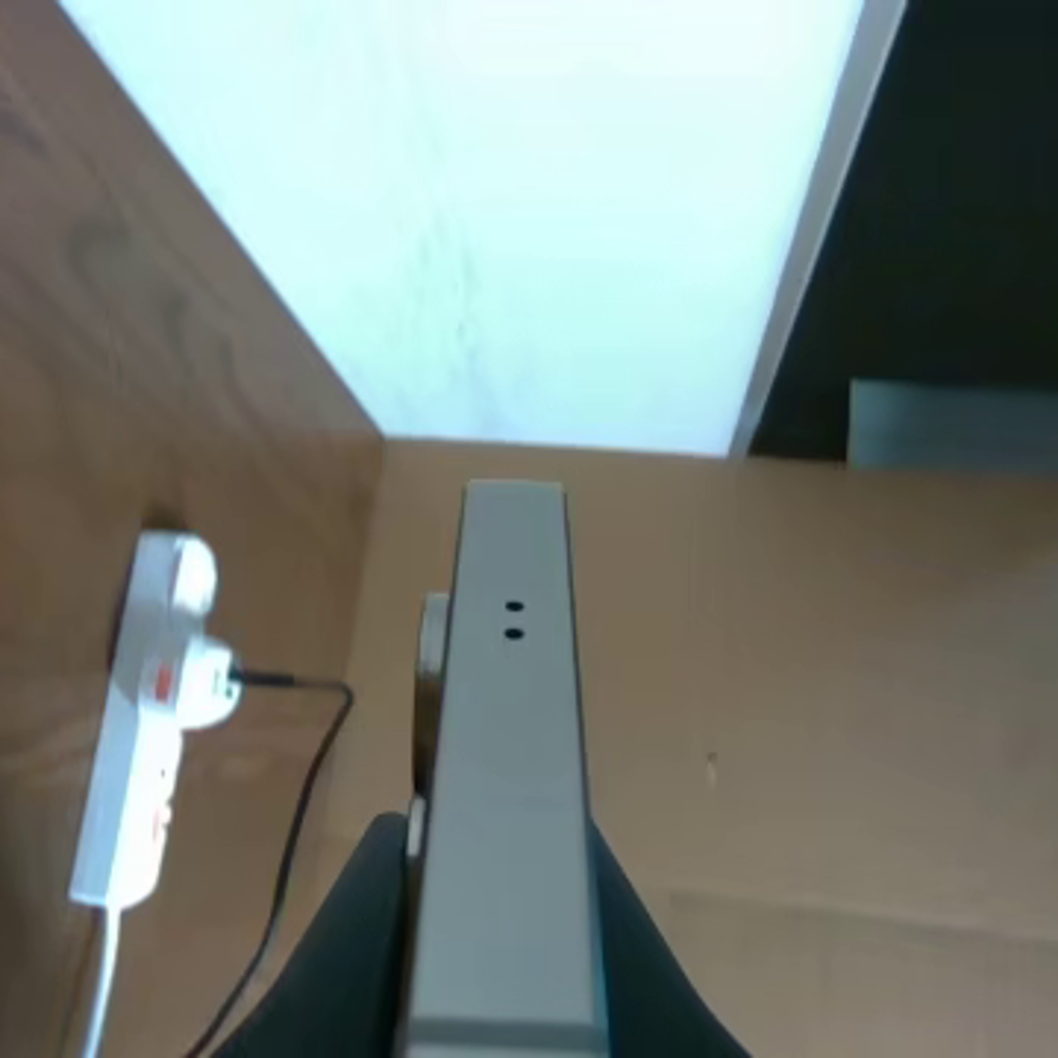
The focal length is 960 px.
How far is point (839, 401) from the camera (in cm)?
88.5
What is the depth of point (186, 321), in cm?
58.8
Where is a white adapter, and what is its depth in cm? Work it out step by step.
Position in the image: (171, 665)
Opposite edges: (133, 904), (201, 540)
Size in the image = √((201 − 133)² + (904 − 540)²) = 370 px
True size ≈ 20.9 cm
Distance = focal length × true size / size in the image = 960 × 20.9 / 370 = 54.2 cm
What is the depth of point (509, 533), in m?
0.111
